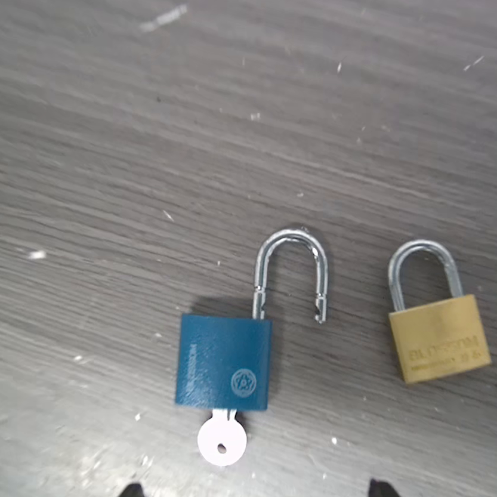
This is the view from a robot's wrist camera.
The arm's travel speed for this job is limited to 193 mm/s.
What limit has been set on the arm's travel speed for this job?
The arm's travel speed is limited to 193 mm/s.

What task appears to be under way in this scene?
Manipulating padlocks, possibly locking or unlocking

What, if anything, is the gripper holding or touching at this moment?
Nothing

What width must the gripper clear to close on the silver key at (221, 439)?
The silver key at (221, 439) measures 2.0cm across.

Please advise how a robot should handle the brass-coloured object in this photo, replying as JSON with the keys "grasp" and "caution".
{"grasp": "Close the jaws on opposite sides of the solid body", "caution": "Grip firmly, as the metal surface may be smooth and slippery"}

